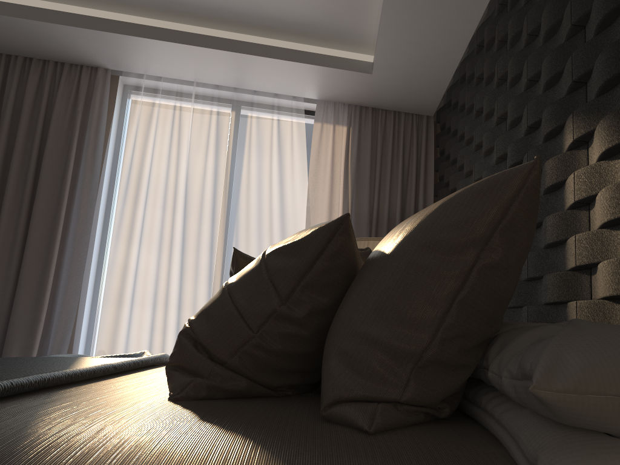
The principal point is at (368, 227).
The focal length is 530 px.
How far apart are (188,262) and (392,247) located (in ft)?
9.78

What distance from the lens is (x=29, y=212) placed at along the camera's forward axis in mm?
3518

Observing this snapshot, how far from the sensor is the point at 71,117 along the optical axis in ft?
12.1

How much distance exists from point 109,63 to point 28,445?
361cm

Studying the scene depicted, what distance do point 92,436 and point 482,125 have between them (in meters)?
2.48

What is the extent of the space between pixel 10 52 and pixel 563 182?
3.78 metres

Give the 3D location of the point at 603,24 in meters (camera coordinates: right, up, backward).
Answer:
(0.69, 0.60, -1.56)

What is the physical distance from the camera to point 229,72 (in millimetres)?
3775

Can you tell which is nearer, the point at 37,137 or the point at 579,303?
the point at 579,303

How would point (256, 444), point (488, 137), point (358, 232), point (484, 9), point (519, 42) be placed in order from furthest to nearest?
1. point (358, 232)
2. point (484, 9)
3. point (488, 137)
4. point (519, 42)
5. point (256, 444)

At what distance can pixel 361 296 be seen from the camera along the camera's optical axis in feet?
3.31

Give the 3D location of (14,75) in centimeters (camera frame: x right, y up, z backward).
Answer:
(-242, 104, -363)

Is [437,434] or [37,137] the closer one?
[437,434]

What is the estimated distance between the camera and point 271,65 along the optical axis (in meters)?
3.62

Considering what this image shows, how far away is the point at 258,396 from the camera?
1.16 m

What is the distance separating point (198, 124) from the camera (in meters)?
3.91

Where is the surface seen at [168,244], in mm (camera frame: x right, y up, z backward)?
(-1390, -119, -3703)

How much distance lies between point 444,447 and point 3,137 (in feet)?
12.6

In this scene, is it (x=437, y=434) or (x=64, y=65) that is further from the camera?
(x=64, y=65)

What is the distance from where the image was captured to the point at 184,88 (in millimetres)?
3976

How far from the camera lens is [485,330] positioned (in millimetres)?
969

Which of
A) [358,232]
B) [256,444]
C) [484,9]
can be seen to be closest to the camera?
[256,444]

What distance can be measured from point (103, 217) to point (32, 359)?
7.37 ft
